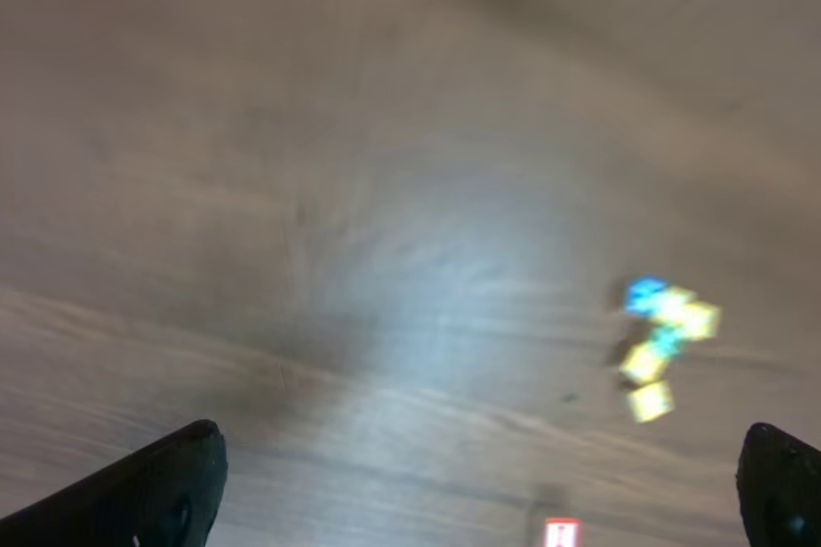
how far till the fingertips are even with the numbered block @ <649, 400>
It's 289mm.
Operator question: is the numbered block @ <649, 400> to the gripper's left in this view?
No
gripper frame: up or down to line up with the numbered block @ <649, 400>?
You'd move down.
